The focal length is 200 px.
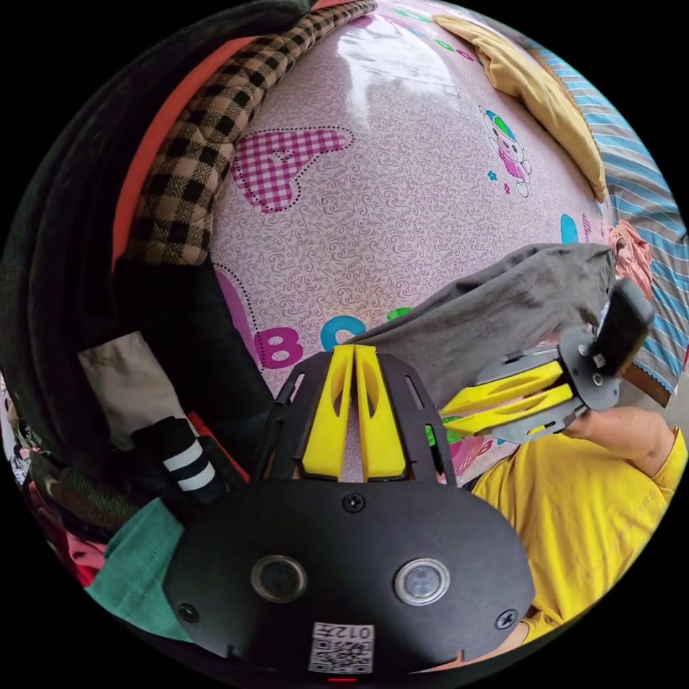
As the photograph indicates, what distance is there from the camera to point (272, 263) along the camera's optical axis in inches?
6.19

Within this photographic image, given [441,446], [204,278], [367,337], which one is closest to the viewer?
[441,446]

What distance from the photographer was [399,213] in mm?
155

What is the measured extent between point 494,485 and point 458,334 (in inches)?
19.68

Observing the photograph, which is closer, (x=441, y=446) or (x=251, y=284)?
(x=441, y=446)

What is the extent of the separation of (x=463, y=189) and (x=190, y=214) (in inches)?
9.94

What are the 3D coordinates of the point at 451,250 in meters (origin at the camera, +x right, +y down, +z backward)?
(0.111, -0.104, -0.181)

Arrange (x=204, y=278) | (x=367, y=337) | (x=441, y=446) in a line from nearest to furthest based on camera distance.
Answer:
(x=441, y=446) → (x=204, y=278) → (x=367, y=337)

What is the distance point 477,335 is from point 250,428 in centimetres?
27.6

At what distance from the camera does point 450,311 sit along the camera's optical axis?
18.8cm

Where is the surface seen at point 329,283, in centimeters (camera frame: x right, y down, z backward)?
(-1.5, -5.9, -17.2)

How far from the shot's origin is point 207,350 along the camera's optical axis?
0.475ft

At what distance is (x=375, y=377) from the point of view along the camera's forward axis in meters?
0.098

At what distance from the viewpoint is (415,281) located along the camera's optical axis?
182mm

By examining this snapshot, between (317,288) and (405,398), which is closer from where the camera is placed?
(405,398)

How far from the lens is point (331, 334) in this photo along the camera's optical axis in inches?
7.48

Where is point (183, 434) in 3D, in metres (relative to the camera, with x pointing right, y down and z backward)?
(-0.121, 0.062, -0.113)

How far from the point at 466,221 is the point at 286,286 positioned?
0.201 m

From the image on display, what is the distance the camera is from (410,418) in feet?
0.252

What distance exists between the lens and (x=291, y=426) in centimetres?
7.3

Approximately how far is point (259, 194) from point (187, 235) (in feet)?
0.250

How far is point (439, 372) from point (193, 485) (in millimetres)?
271

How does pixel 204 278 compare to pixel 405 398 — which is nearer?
pixel 405 398
